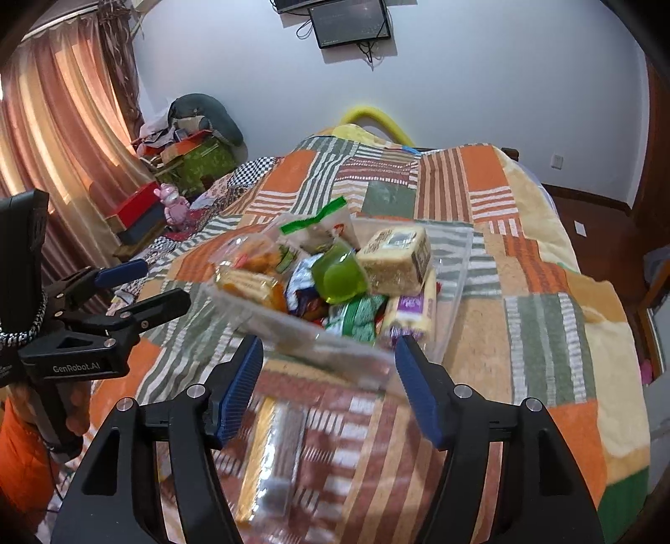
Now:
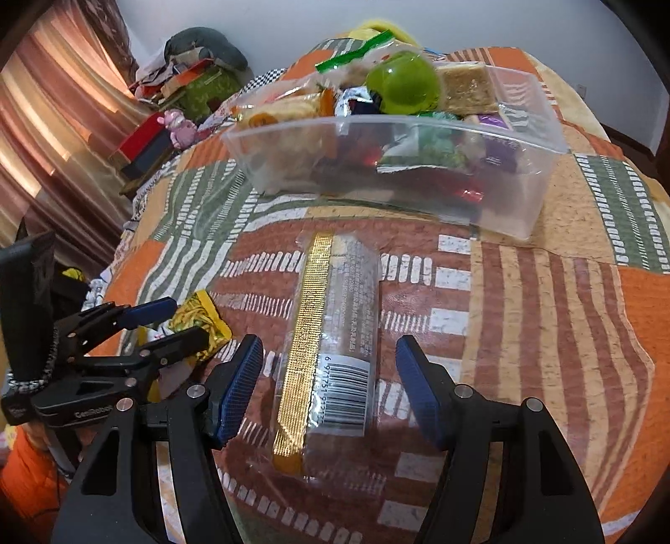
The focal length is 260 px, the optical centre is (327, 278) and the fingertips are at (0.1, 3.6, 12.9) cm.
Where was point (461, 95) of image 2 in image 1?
[387, 281]
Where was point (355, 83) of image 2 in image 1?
[312, 246]
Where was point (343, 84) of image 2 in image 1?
[302, 245]
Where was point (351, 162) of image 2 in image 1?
[296, 336]
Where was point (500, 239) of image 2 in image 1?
[400, 400]
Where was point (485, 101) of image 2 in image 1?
[407, 286]
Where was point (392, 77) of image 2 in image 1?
[329, 277]
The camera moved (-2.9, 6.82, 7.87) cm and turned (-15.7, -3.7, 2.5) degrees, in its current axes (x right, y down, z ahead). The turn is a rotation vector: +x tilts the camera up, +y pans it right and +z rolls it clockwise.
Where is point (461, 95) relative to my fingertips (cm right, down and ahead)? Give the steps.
Match in image 1: (387, 281)
Lens distortion: too large to triangulate
Estimated depth ≈ 12.5 cm
Right of the camera ≈ 9.1 cm
Down from the camera ≈ -12.4 cm
Offset = (right, down, depth) − fingertips = (9.1, -12.4, 12.5) − (0.1, 3.6, 12.9) = (9.0, -16.0, -0.4) cm
Would closing now pinch that exact spot? no
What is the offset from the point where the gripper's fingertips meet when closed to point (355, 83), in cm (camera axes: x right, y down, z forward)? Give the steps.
Match in image 1: (312, 246)
Lens distortion: too large to triangulate
Estimated depth ≈ 18.8 cm
Right of the camera ≈ 2.6 cm
Down from the camera ≈ -18.0 cm
Offset = (right, down, depth) − fingertips = (2.6, -18.0, 18.8) − (0.1, 3.6, 12.9) = (2.5, -21.6, 5.9) cm
Would closing now pinch that exact spot? no
